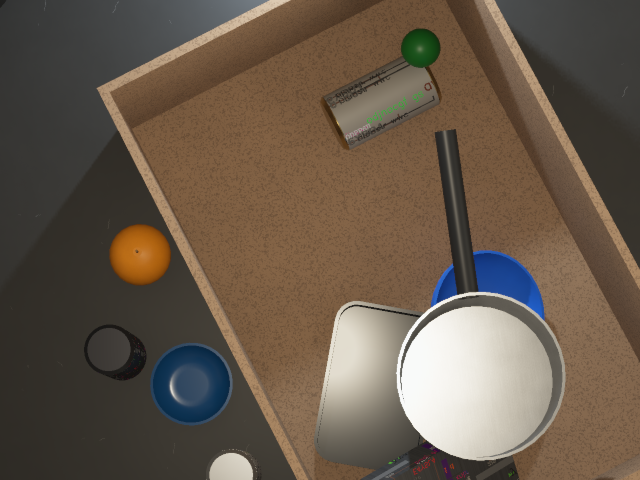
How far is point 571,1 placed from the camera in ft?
7.323

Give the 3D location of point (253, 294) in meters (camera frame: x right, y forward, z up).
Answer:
(-0.074, 2.195, -0.061)

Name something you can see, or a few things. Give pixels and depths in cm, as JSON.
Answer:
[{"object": "pot", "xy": [477, 353], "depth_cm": 208.5}, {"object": "tray", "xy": [365, 388], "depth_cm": 217.8}]

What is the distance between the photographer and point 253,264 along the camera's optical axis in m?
2.198

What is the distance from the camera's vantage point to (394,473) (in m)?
2.054

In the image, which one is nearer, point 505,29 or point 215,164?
point 505,29

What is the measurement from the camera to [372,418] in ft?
7.134

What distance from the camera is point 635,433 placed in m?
2.173

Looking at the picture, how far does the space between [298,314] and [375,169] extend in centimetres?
18.4

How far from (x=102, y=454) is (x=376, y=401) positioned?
0.308 meters

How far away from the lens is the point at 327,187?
2.208 meters

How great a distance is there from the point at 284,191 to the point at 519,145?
26.8 cm

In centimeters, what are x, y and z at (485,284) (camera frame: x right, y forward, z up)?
(18.3, 218.1, -4.9)

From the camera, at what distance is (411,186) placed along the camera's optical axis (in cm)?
220.7

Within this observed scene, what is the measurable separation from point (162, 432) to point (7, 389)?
0.586 ft

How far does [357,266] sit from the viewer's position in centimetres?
219.7

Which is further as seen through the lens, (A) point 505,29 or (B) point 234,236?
(B) point 234,236
